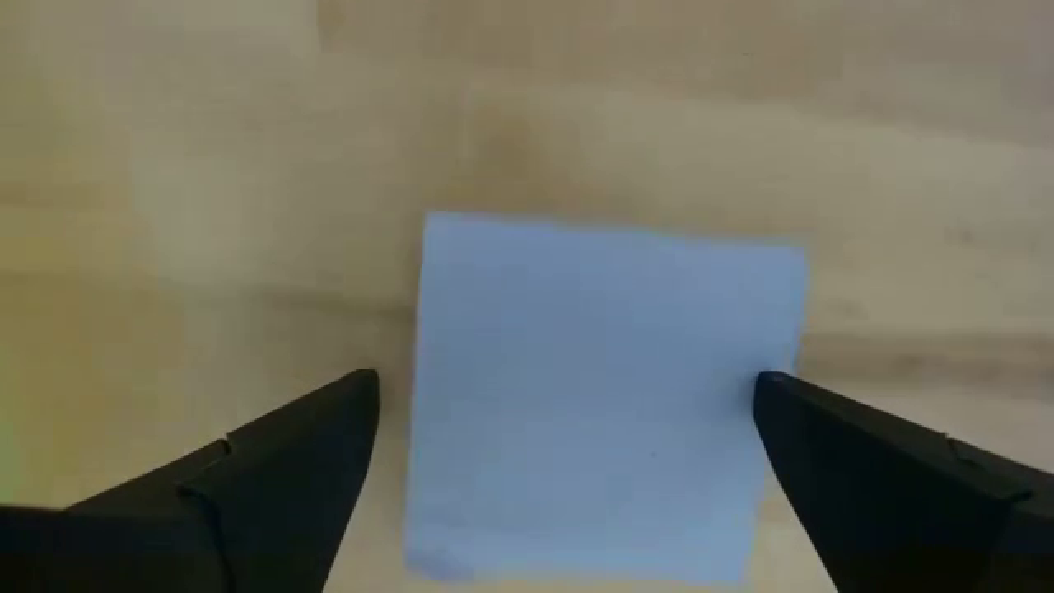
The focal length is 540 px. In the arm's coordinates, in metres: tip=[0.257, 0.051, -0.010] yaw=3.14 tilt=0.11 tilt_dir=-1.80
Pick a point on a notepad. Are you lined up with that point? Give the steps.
Notepad: pixel (608, 401)
Spot straight below the gripper: (574, 386)
Error right in the image ≈ 0.007 m
Error up in the image ≈ -0.003 m
Image right, in the arm's axes = (cos(yaw), sin(yaw)) = (cos(3.14), sin(3.14)) = (-1.000, 0.002)
Image up, in the arm's axes = (-sin(yaw), cos(yaw)) = (-0.002, -1.000)
Move = error right * image right + error up * image up = 0.007 * (-1.000, 0.002) + (-0.003) * (-0.002, -1.000) = (-0.007, 0.003) m
Goal = tip + move = (0.257, 0.051) + (-0.007, 0.003) = (0.250, 0.054) m
Distance to move = sqrt((-0.007)^2 + 0.003^2) = 0.008 m
Lined up (within 0.02 m)? 0.008 < 0.02, so yes
